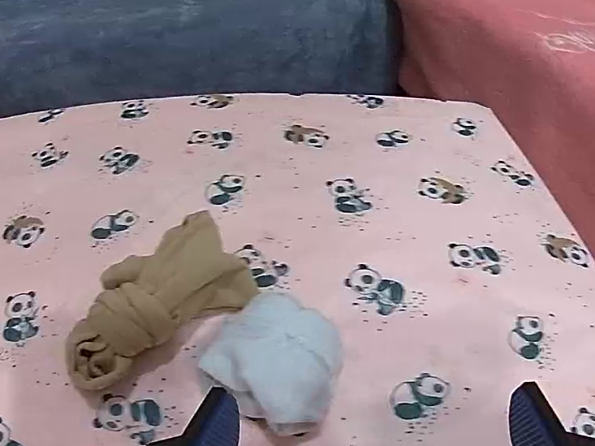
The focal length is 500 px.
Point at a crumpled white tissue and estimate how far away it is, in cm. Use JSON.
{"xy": [277, 361], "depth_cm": 20.7}
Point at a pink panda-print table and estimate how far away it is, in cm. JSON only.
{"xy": [45, 219], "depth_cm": 29.2}
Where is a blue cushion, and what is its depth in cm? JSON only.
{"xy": [159, 32], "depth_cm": 55.3}
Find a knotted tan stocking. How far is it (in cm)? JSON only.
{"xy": [147, 305], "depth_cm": 21.7}
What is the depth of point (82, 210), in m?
0.302
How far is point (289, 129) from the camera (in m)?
0.394
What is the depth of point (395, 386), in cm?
25.1
